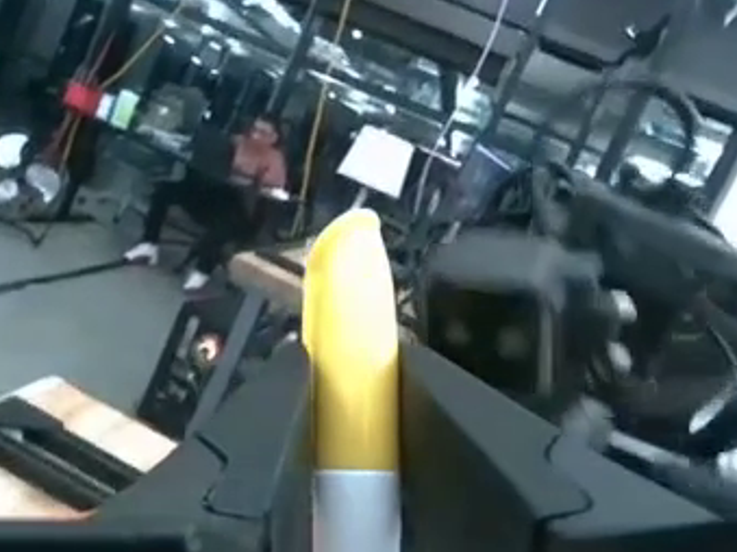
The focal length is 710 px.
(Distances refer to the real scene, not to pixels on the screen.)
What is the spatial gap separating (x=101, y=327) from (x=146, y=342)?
0.742 ft

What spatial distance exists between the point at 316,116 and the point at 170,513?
443.6 cm

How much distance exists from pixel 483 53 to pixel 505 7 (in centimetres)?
30.0

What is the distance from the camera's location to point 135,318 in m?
3.552

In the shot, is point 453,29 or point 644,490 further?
point 453,29

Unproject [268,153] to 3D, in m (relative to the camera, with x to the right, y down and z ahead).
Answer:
(-0.588, -0.715, 4.051)

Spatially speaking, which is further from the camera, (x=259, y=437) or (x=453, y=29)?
(x=453, y=29)

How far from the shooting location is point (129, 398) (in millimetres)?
2698

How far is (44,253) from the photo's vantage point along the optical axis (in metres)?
3.870

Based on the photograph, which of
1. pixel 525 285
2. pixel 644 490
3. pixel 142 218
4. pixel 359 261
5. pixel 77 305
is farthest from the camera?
pixel 142 218

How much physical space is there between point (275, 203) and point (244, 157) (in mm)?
325

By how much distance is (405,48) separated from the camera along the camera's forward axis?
4.414 m

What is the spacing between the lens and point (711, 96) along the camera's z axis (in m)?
4.220

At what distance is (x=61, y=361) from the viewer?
9.009 feet

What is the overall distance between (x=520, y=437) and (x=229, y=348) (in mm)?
2011

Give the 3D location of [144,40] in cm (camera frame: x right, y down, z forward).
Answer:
(-146.1, -153.9, 442.2)

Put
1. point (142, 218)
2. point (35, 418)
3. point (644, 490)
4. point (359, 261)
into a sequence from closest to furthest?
point (644, 490)
point (359, 261)
point (35, 418)
point (142, 218)

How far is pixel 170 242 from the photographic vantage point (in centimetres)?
447.7

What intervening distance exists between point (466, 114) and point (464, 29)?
0.532 meters

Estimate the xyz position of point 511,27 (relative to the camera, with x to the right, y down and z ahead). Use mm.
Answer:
(861, -1515, 4349)

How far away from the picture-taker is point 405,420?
0.098 metres

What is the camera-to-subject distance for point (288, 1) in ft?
14.468

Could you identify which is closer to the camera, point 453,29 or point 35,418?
point 35,418
